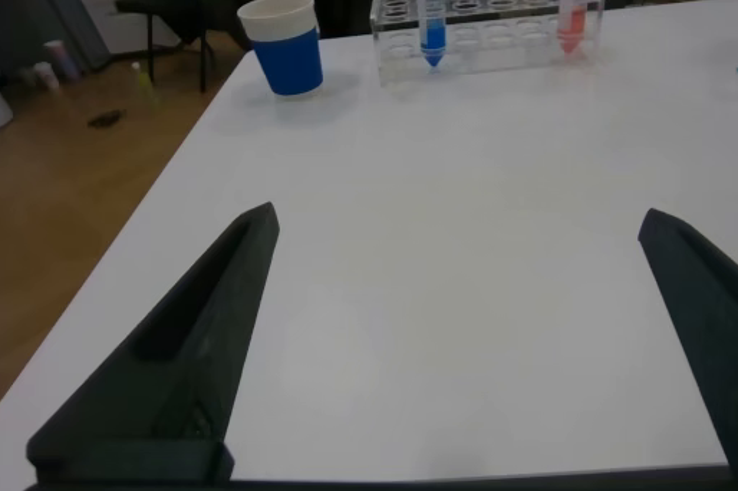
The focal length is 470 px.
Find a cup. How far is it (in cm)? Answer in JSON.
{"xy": [277, 17], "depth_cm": 43.6}
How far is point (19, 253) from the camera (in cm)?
150.9
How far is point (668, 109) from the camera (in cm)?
42.0
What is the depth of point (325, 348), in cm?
26.8
